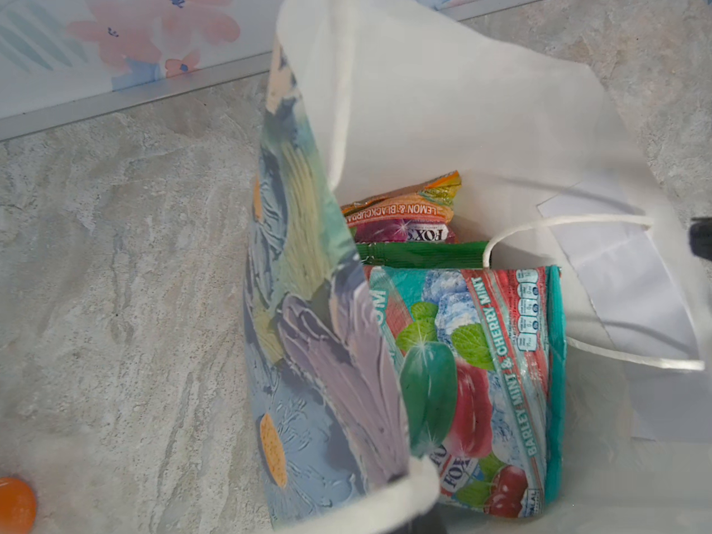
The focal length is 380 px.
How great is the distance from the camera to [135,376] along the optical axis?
35.6 cm

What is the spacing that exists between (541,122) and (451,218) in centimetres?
7.9

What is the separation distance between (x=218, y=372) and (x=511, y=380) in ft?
0.879

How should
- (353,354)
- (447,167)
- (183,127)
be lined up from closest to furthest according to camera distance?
(353,354), (447,167), (183,127)

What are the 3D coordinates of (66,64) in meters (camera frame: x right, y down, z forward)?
(-0.273, -0.182, 0.416)

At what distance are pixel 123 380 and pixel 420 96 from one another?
337 mm

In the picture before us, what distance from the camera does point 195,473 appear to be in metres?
0.334

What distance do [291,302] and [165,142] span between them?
1.204 ft

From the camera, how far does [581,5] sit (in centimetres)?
49.3

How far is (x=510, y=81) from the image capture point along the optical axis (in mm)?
157

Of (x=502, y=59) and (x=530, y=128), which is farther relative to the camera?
(x=530, y=128)

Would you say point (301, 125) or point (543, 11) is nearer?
point (301, 125)

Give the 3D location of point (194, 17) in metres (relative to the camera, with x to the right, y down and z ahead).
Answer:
(-0.157, -0.234, 0.415)

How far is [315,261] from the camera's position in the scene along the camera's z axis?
104 millimetres

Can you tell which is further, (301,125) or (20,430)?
(20,430)

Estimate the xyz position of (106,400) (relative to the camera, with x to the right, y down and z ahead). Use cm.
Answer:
(-20.6, 10.6, 35.1)

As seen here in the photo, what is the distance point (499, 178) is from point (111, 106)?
407 millimetres

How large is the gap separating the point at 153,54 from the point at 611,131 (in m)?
0.451

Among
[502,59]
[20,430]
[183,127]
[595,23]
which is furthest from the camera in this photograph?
[595,23]

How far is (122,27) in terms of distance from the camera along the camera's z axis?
0.403m

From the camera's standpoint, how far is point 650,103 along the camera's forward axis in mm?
451

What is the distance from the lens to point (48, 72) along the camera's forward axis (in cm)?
41.8

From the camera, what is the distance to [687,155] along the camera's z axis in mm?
431
